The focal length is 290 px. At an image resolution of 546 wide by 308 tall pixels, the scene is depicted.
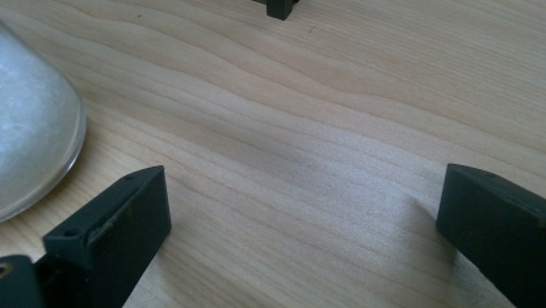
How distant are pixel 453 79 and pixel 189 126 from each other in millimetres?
162

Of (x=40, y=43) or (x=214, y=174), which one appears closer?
(x=214, y=174)

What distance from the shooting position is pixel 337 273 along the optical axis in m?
0.12

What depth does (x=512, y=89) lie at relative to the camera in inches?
6.75

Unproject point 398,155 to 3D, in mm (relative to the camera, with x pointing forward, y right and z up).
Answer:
(149, 66, -1)

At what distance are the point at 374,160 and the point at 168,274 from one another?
11.2 centimetres

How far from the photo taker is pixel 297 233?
0.425 ft

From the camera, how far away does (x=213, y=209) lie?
135 millimetres

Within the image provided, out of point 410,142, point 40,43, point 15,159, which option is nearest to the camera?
point 15,159

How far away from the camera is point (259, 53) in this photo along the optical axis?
186 millimetres

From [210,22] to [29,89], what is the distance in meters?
0.12

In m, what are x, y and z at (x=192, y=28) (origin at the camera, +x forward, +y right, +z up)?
(0.198, -0.056, 0.087)

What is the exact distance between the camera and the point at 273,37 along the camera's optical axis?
194 millimetres

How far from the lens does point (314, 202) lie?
137 millimetres

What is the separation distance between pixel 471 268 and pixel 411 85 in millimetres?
104

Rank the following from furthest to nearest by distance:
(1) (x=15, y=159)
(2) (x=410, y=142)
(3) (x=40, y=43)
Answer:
(3) (x=40, y=43), (2) (x=410, y=142), (1) (x=15, y=159)

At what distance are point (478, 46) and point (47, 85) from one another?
0.821 ft

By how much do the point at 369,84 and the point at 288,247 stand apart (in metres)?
0.11

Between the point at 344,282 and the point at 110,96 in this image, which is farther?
the point at 110,96

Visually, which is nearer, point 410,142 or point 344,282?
point 344,282

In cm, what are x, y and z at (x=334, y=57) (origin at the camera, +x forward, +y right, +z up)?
(18.5, 4.0, 6.3)

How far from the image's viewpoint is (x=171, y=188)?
5.53 inches

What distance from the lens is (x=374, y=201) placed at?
13.7cm
